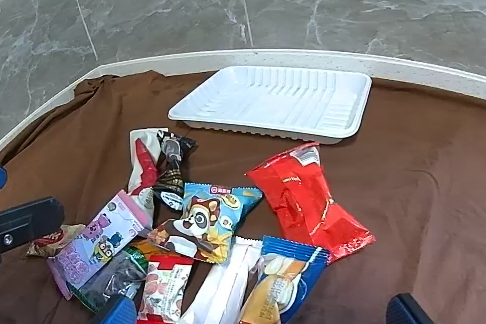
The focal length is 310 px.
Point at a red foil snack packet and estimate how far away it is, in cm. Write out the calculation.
Position in the image: (290, 178)
Edges: (278, 154), (341, 257)
Span in the image = √((341 − 278)² + (257 − 154)²) = 121 px
Actual span ≈ 11.0 cm
Distance = focal length × actual span ÷ span in the image = 310 × 11.0 ÷ 121 = 28.2 cm
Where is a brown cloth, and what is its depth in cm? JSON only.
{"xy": [472, 194], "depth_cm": 27.3}
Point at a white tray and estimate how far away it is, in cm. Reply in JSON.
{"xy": [279, 101], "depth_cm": 46.4}
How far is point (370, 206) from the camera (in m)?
0.29
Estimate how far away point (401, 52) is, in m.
0.41
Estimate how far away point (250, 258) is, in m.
0.26
